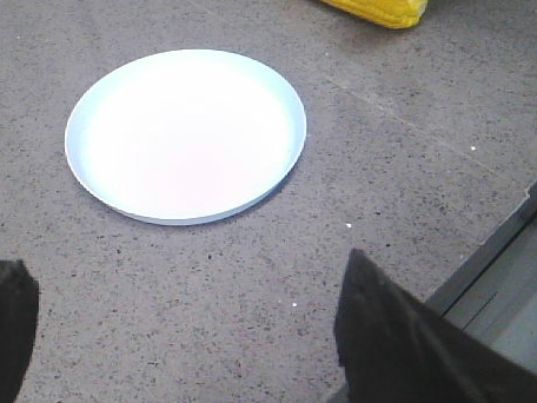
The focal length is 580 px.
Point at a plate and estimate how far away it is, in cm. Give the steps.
Pixel: (181, 137)
Endpoints: (65, 137), (305, 137)
Size in the image = 305 − 65 = 240 px
True size ≈ 18.0 cm
Distance = focal length × true size / size in the image = 580 × 18.0 / 240 = 43.5 cm
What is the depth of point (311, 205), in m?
0.399
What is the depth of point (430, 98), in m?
0.459
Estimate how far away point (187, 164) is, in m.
0.430
